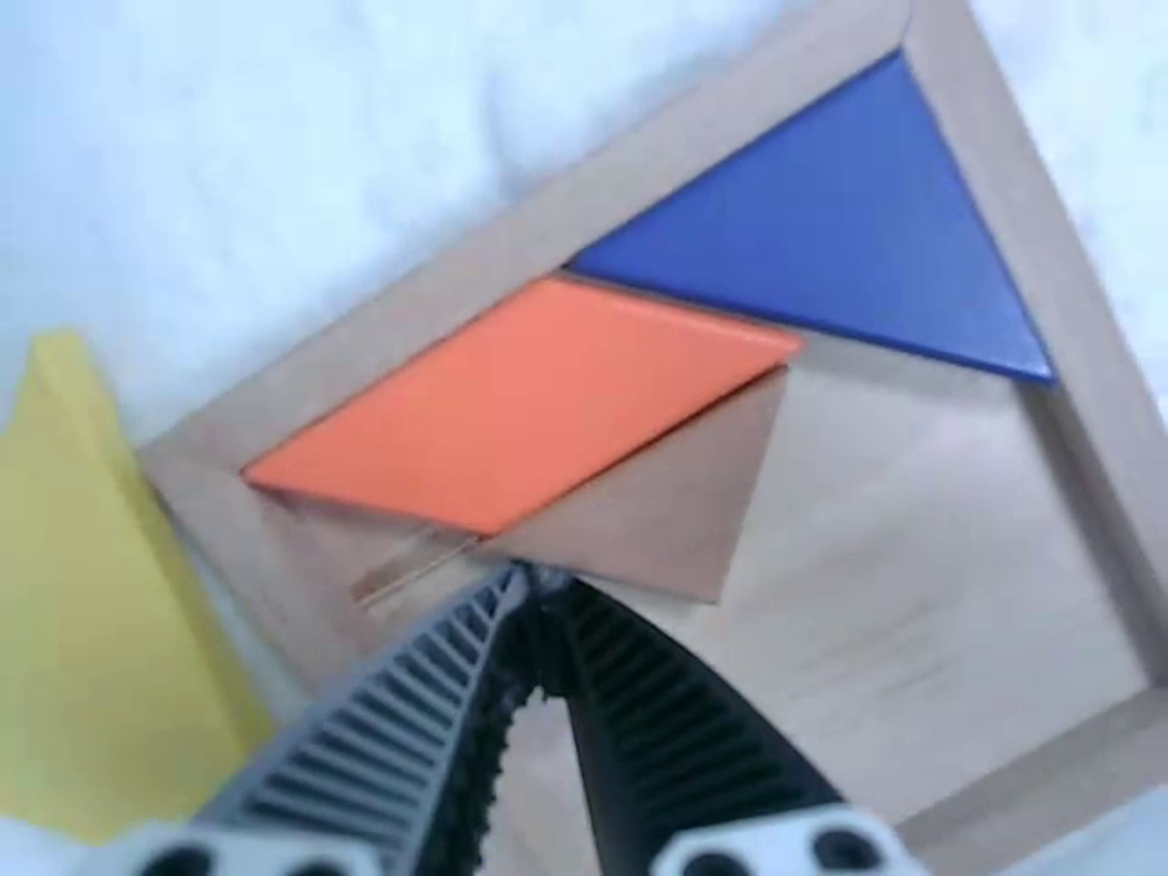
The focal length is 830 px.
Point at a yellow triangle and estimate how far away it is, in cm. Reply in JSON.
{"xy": [83, 604], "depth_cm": 11.4}
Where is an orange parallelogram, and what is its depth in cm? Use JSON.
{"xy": [531, 391], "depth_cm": 10.5}
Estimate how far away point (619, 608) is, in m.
0.111
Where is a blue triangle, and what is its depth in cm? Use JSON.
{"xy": [840, 219], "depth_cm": 9.9}
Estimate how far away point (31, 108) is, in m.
0.101
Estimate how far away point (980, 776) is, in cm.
12.4
